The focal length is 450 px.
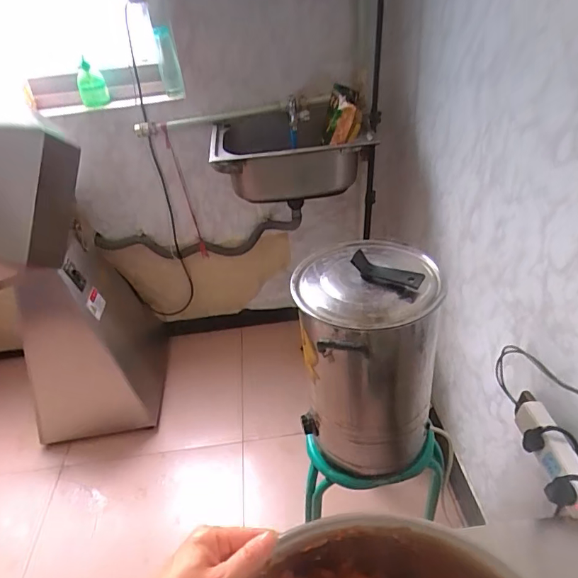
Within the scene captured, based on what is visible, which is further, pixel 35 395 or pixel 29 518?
pixel 35 395

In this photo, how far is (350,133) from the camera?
126.2 cm

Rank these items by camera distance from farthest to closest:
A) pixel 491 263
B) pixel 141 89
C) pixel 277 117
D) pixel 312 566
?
1. pixel 141 89
2. pixel 277 117
3. pixel 491 263
4. pixel 312 566

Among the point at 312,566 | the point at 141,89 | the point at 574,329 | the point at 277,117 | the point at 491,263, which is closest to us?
the point at 312,566

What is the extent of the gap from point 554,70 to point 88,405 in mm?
1685

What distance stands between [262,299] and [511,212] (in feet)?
4.010

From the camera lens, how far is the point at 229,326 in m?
2.034

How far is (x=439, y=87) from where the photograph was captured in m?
1.015

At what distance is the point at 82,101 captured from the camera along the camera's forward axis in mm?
1461

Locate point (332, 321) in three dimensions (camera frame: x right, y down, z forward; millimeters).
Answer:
(67, 49, 693)

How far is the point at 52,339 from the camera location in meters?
1.795

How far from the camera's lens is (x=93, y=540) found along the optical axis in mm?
1397

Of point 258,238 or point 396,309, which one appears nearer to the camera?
point 396,309

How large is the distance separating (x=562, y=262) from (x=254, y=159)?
77.5 centimetres

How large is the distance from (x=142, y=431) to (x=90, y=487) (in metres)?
0.232

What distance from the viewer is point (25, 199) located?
0.871 m

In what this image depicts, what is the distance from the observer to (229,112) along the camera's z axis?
53.03 inches

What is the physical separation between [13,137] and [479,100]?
0.879m

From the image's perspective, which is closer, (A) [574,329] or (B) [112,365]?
(A) [574,329]

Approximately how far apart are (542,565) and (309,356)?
18.55 inches

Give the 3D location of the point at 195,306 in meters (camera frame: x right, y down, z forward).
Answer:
(-0.404, 0.075, 1.967)

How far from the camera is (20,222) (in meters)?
0.883

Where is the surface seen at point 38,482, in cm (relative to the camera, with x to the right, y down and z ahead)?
(-84.4, 65.3, 153.0)
